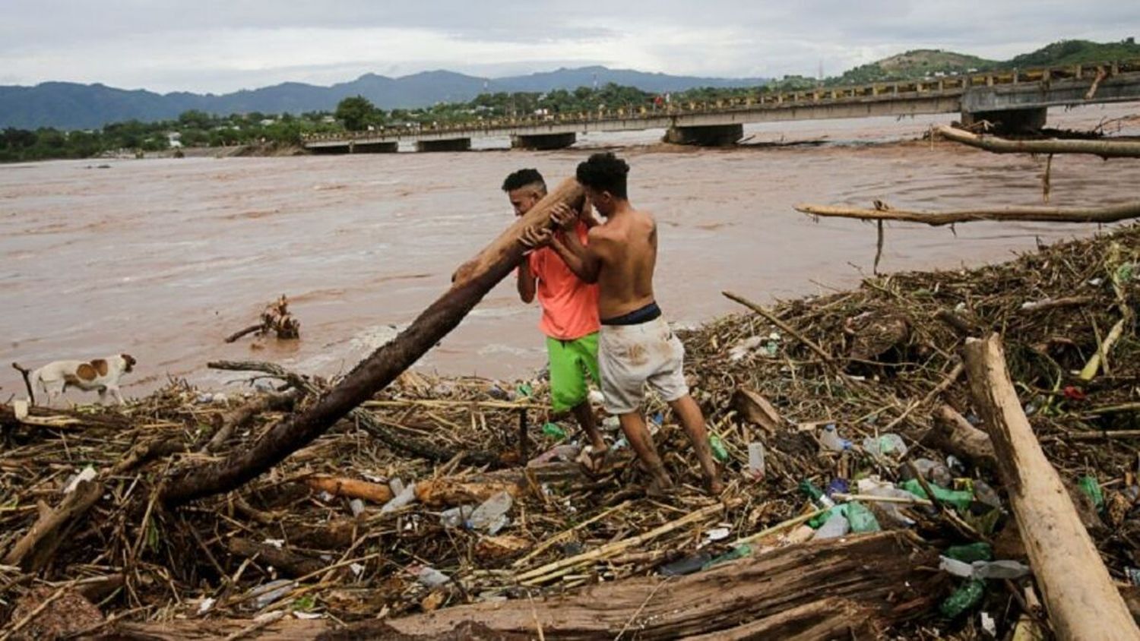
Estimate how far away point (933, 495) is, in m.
3.27
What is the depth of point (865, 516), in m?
3.15
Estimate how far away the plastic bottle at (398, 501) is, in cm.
368.1
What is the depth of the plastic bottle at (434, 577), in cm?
305.1
